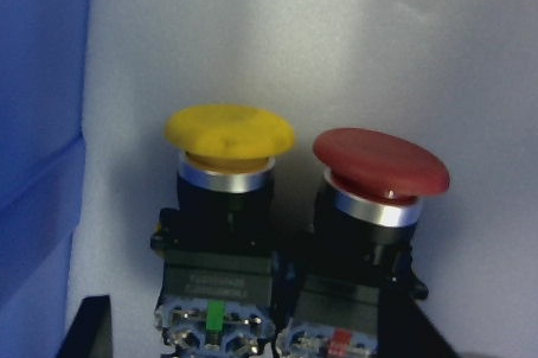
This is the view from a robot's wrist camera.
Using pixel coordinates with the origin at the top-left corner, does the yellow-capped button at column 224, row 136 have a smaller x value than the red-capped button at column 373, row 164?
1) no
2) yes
2)
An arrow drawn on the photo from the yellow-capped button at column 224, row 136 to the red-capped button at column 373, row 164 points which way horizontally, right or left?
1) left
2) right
2)
